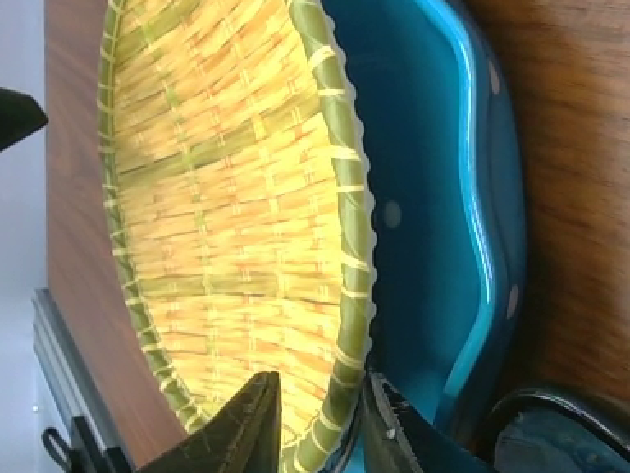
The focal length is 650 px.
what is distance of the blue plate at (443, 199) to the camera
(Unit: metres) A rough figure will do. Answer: approx. 0.14 m
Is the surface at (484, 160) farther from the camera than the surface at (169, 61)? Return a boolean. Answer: false
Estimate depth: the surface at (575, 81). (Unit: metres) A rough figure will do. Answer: approx. 0.14 m
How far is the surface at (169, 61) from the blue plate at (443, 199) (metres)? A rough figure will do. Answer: approx. 0.12 m
